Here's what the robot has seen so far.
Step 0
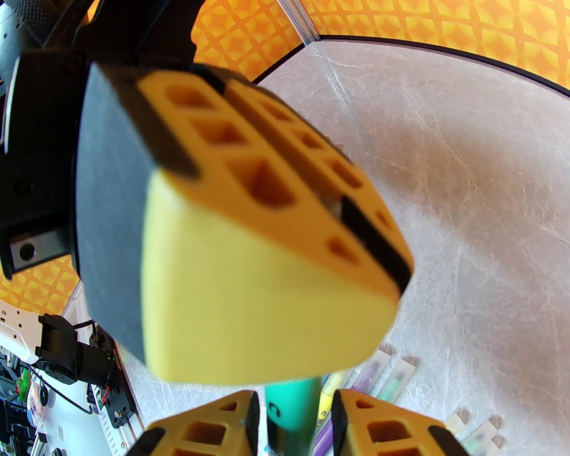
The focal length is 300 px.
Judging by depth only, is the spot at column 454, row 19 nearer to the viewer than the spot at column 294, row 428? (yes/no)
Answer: no
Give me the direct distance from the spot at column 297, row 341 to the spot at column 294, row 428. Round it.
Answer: approx. 6cm
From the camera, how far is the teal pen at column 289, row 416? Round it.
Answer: approx. 8cm
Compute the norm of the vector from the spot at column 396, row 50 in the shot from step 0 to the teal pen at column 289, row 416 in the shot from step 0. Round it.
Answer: approx. 56cm
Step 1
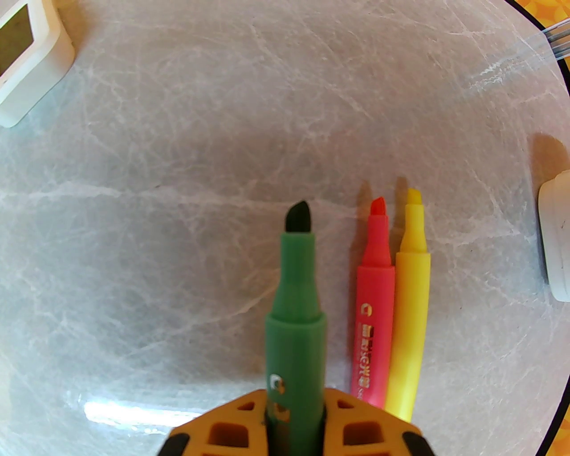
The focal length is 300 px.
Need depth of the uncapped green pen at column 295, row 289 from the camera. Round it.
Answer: approx. 6cm
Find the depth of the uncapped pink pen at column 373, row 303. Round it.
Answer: approx. 11cm
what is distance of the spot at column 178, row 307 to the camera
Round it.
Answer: approx. 10cm
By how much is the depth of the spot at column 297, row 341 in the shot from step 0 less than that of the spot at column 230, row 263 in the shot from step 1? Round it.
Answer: 7cm
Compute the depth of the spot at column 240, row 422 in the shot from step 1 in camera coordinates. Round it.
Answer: approx. 7cm
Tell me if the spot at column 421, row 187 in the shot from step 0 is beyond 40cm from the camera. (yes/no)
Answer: no
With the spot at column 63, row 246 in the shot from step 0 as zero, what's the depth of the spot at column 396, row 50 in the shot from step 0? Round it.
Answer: approx. 34cm
